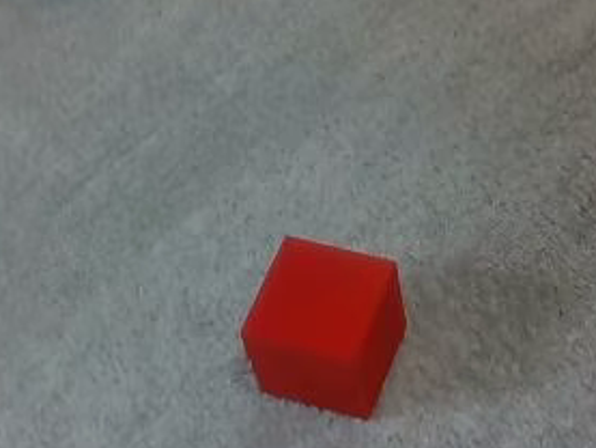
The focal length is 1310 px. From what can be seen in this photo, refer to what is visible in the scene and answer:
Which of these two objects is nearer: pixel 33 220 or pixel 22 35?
pixel 33 220

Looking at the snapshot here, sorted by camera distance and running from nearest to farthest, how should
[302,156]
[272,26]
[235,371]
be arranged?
[235,371] < [302,156] < [272,26]

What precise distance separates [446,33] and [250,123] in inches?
3.30

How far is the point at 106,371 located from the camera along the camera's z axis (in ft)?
1.46

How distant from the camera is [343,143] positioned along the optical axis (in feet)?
1.60

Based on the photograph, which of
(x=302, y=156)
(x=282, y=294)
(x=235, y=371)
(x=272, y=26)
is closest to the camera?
(x=282, y=294)

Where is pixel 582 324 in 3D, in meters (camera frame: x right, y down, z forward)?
(0.092, 0.032, 0.423)

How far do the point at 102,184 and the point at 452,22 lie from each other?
0.15 metres

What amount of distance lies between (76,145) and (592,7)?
8.04 inches

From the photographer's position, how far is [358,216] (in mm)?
465

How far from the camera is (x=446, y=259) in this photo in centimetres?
44.7

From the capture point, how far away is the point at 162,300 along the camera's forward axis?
45.8 centimetres

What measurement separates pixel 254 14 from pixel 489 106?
0.357 ft

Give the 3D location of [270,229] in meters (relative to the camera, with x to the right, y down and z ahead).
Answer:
(-0.010, 0.002, 0.468)

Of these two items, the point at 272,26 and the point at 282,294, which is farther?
the point at 272,26

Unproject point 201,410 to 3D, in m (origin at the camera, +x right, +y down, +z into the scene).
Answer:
(-0.032, 0.061, 0.428)

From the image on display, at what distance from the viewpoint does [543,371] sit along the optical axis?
41.5 cm

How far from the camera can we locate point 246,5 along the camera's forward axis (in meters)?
0.54

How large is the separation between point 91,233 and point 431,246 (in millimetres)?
125

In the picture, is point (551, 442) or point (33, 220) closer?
point (551, 442)

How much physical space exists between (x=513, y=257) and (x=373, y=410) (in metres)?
0.07

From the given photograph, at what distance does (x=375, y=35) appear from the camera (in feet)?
1.70

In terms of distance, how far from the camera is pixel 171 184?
19.26 inches
